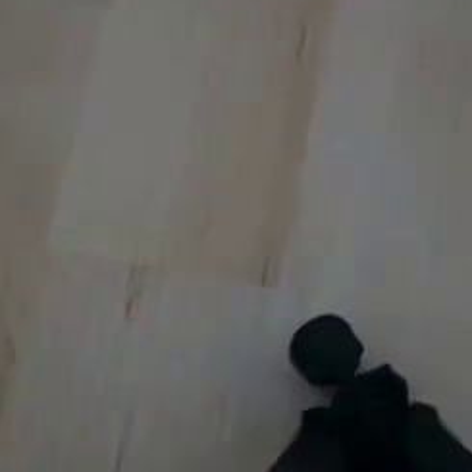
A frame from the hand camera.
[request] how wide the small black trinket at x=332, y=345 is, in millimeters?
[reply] 12
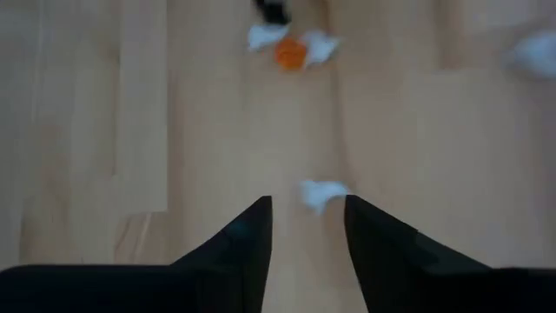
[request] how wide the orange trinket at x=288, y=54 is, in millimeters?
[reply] 24
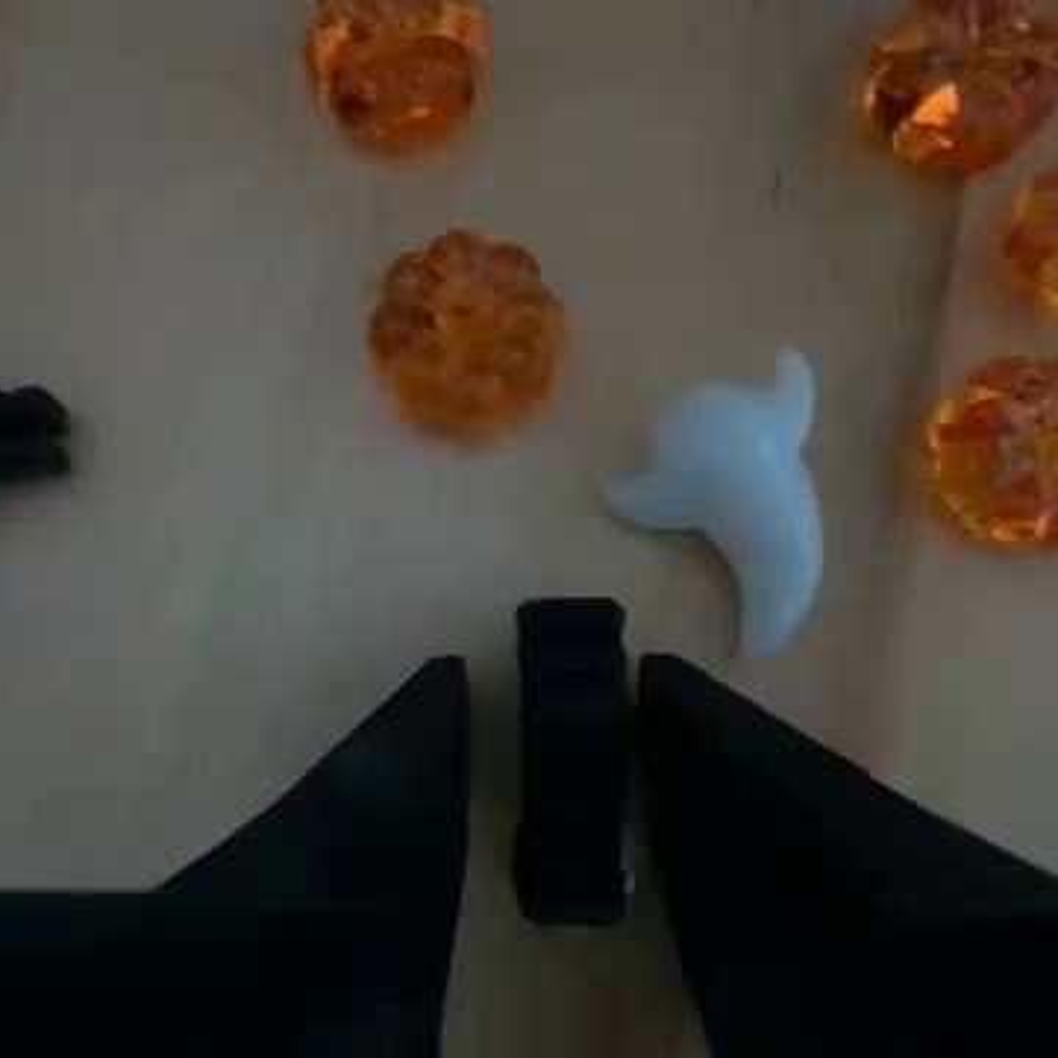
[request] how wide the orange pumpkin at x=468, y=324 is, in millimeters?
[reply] 23
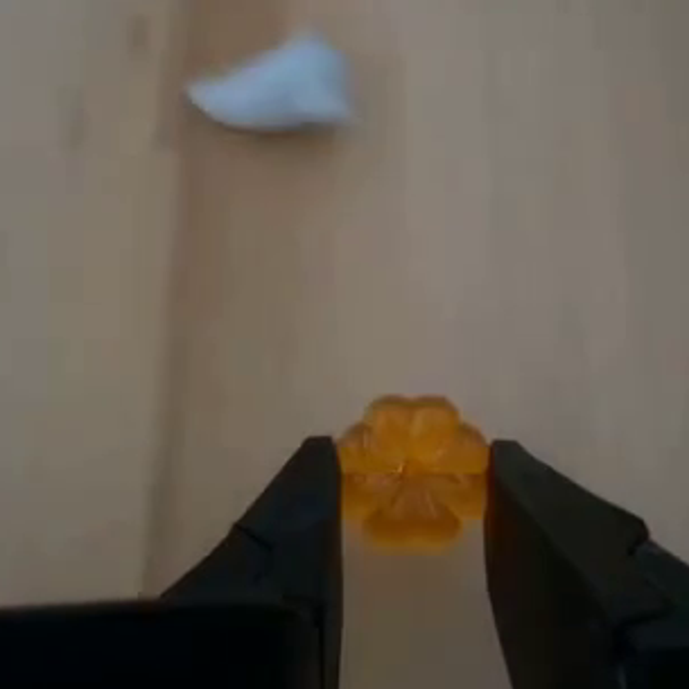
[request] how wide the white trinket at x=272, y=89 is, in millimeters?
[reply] 16
